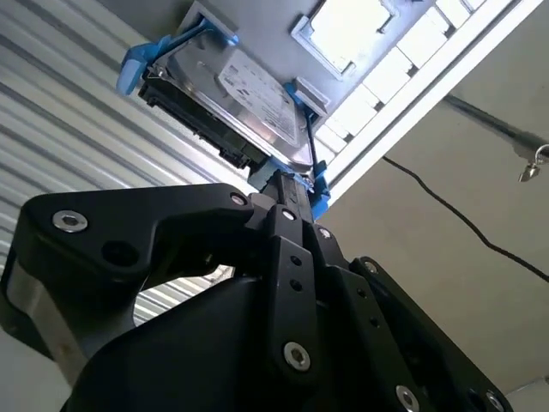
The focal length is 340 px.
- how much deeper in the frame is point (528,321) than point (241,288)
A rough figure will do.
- approximately 1.6 m
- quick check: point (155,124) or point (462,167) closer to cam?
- point (155,124)
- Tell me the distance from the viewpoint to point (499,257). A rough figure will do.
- approximately 1.5 m
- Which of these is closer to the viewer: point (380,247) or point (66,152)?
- point (66,152)
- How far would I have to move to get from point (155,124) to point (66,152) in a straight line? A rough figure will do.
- approximately 0.1 m
